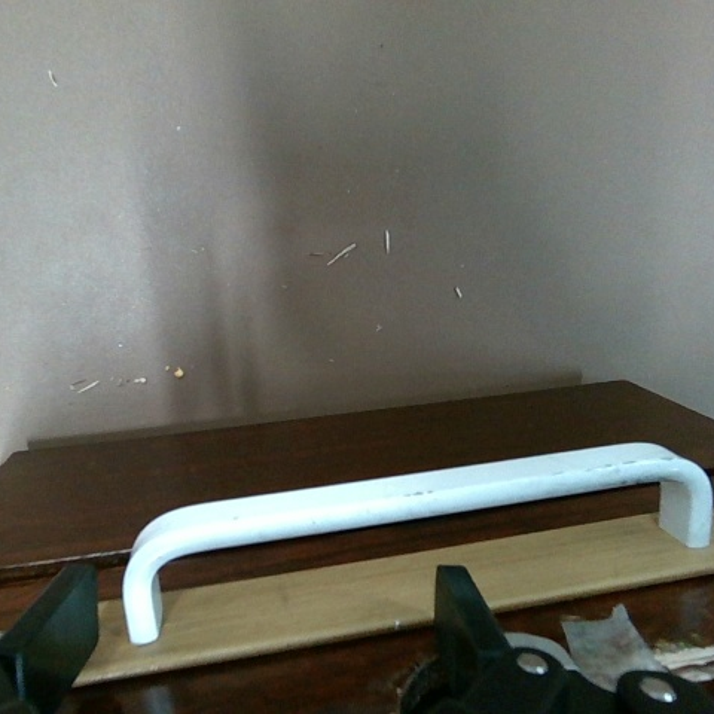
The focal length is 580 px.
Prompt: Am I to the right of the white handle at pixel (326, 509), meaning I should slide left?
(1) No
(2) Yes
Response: 1

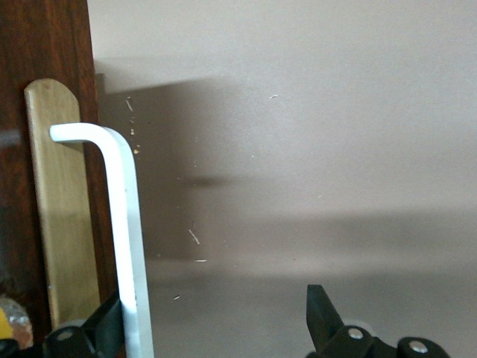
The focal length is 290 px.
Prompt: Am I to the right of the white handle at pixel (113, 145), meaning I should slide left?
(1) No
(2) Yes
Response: 2

